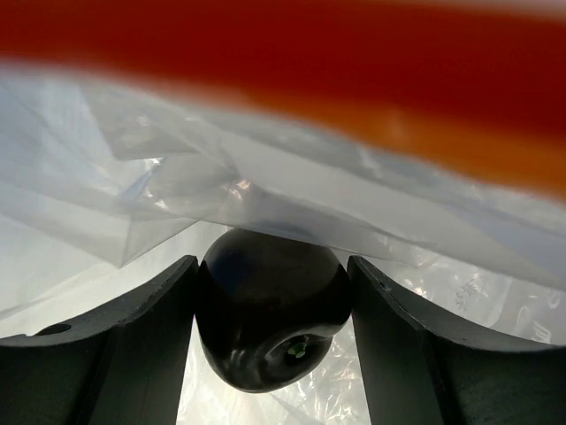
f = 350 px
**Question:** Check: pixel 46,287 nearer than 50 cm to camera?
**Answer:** Yep

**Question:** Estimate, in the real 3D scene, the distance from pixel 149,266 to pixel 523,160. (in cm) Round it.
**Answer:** Approx. 20 cm

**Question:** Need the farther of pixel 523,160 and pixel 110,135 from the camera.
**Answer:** Pixel 110,135

